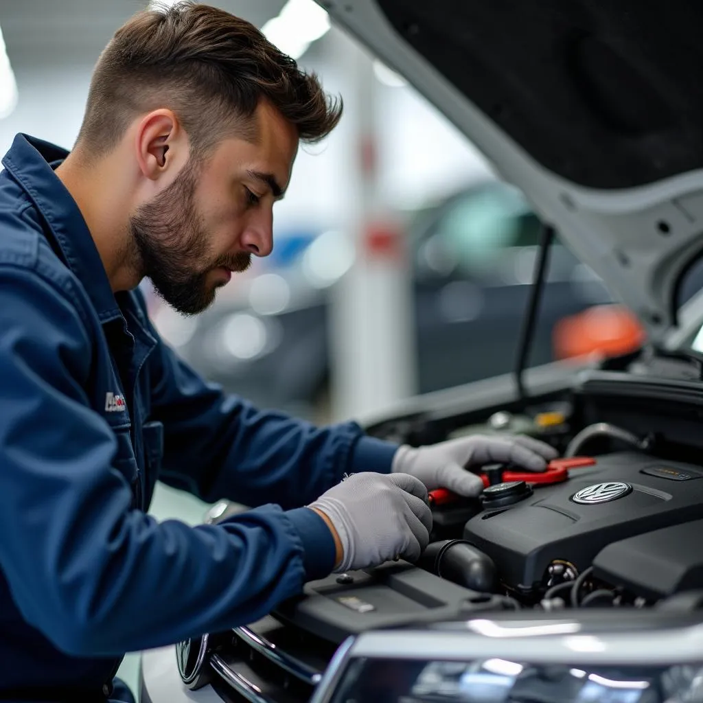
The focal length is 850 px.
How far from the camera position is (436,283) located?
452cm

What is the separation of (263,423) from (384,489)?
1.63 feet

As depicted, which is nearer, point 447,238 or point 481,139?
point 481,139

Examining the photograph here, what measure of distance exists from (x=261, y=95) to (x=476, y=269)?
11.4 feet

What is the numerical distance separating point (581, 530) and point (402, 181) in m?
6.87

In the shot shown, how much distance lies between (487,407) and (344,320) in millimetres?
2583

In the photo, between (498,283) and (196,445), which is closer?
(196,445)

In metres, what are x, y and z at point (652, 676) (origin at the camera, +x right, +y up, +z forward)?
(0.25, -0.28, 0.72)

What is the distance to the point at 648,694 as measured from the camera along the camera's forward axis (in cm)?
72

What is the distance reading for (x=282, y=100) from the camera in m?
1.15

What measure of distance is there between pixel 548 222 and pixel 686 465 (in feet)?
2.14

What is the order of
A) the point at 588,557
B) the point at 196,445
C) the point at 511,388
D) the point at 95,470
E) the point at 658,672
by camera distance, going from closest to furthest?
the point at 658,672 → the point at 95,470 → the point at 588,557 → the point at 196,445 → the point at 511,388

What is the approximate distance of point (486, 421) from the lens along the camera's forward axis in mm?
1780

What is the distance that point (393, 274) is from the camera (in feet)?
13.6

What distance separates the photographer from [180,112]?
1.10 metres

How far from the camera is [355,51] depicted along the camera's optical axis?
3.97 m

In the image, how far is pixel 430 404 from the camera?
187 centimetres

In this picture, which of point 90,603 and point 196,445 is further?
point 196,445

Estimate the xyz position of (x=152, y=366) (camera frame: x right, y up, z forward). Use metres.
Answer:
(-0.34, -0.02, 1.44)

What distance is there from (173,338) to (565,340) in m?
1.97

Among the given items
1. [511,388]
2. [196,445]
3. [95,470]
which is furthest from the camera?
[511,388]

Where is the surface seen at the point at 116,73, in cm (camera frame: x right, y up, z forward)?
(-32, 38, 115)

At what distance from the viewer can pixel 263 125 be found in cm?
113
